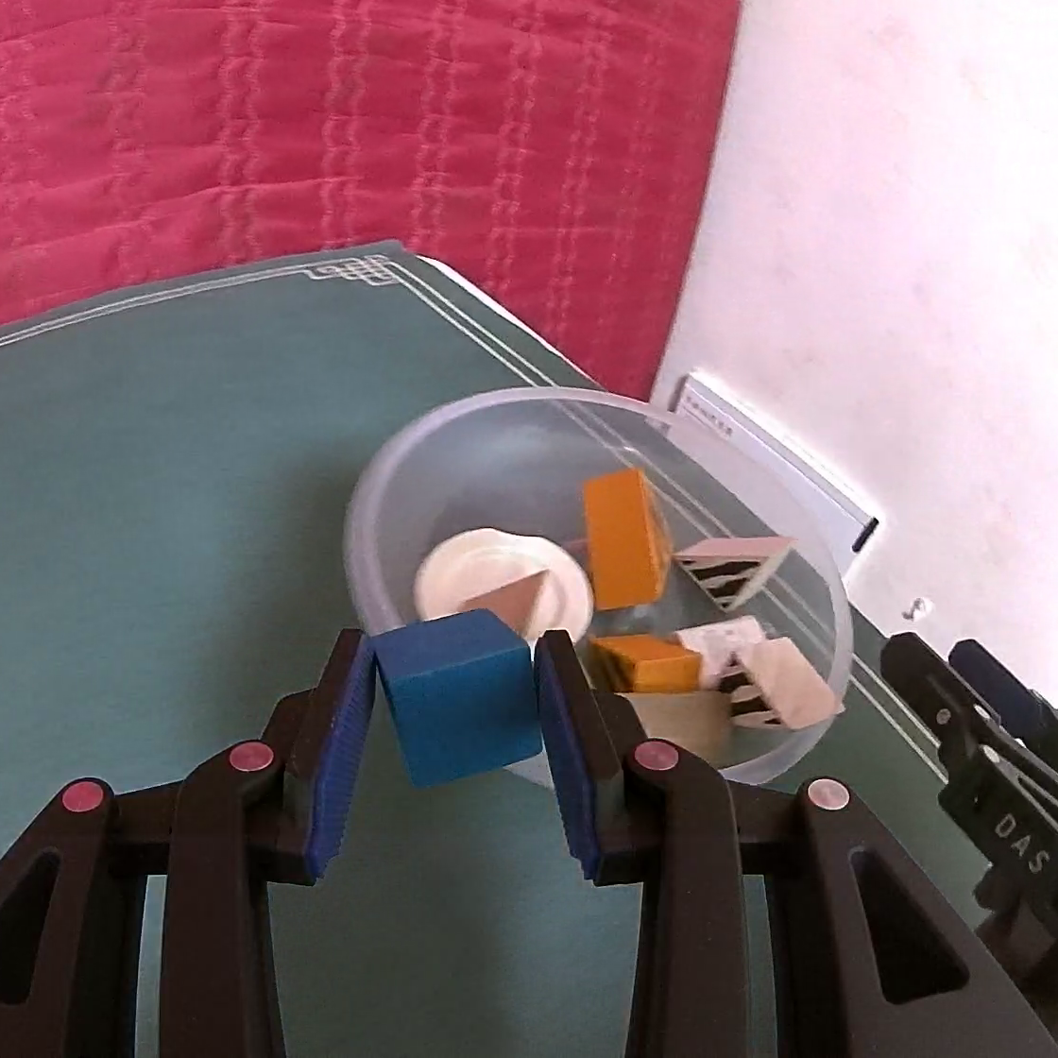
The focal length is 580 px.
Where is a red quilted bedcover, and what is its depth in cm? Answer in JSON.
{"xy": [153, 58], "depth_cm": 32.8}
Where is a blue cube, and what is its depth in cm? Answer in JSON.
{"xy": [457, 676], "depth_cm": 10.8}
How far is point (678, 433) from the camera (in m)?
0.309
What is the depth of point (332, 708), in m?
0.087
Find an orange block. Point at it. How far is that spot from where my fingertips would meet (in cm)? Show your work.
Where the fingertips would meet: pixel (458, 644), depth ≈ 13.1 cm
Orange block: pixel (625, 531), depth ≈ 24.0 cm
Ahead = object depth - fingertip depth = 24.0 - 13.1 = 10.9 cm
Right of the fingertips ≈ 7.1 cm
Down from the fingertips ≈ -1.9 cm
Straight-line distance = √(ahead² + right² + down²) = √(10.9² + 7.1² + (-1.9)²) = 13.1 cm
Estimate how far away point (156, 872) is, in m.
0.061
